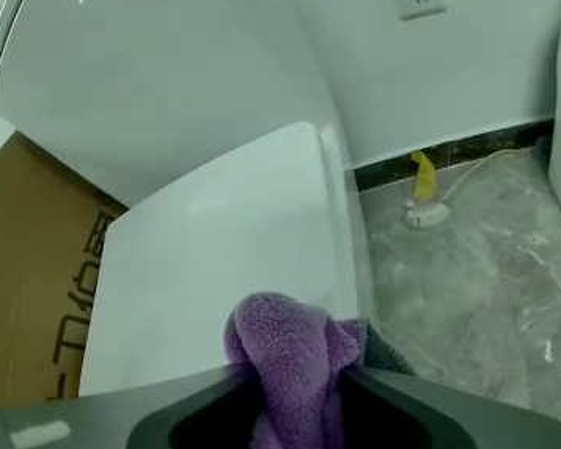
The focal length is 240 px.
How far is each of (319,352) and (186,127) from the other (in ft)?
0.87

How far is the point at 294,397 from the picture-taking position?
75mm

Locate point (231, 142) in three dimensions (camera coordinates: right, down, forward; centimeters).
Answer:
(-5.6, -9.5, 27.0)

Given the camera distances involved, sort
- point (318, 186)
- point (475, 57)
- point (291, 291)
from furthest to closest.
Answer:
point (475, 57) > point (318, 186) > point (291, 291)

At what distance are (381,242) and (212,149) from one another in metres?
0.46

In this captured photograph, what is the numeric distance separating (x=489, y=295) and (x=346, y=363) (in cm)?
50.2

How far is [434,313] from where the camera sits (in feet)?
1.37

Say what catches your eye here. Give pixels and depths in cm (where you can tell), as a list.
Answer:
- fluffy purple cloth (288, 377): 7.7 cm
- glossy white toilet (151, 47)

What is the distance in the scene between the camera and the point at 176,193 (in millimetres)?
255

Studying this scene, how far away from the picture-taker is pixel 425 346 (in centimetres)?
39.4

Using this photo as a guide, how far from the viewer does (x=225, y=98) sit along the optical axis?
227mm

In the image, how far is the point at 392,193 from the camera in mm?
624

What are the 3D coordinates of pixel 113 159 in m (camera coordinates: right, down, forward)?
(-0.226, -0.091, 0.293)

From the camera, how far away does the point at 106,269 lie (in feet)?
0.99

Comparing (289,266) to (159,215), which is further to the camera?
(159,215)

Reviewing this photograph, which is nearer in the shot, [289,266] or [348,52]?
[289,266]

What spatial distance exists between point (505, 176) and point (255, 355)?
2.380 ft

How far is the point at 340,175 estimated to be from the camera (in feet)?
0.71
